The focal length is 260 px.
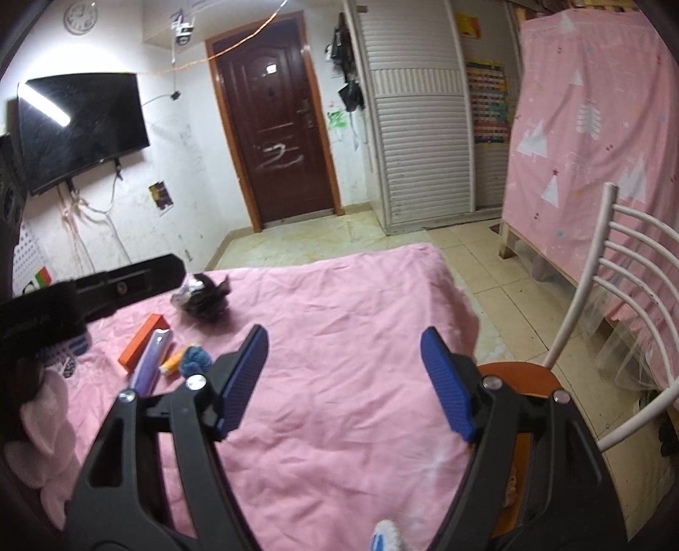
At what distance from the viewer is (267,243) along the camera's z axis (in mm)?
2246

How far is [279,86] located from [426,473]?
8.230 ft

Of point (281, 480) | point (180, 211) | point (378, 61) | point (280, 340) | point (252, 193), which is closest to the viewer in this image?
point (281, 480)

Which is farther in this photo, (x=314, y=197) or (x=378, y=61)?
(x=314, y=197)

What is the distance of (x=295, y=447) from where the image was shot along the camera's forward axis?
0.501 ft

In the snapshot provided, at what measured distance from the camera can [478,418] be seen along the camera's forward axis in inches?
2.36

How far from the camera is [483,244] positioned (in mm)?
1656

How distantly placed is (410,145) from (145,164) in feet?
5.864

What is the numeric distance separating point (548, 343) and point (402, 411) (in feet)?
3.919

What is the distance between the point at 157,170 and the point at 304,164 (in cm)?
130.2

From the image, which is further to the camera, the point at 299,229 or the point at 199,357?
the point at 299,229

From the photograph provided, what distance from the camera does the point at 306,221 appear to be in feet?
8.186

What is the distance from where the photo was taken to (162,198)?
1.431 metres

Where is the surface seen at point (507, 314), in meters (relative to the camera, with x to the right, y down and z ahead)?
(0.825, 0.238, 1.117)

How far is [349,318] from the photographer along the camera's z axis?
0.254 meters

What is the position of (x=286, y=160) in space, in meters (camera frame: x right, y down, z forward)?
(-0.524, -0.977, 2.217)

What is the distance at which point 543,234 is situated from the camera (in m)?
1.026

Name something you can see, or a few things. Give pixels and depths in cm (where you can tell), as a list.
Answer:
- orange box [141,341]: 24.0 cm
- pink sheet [339,339]: 23.7 cm
- brown door [276,140]: 211.0 cm
- purple tube [151,360]: 22.0 cm
- white chair [585,288]
- wall television [80,123]
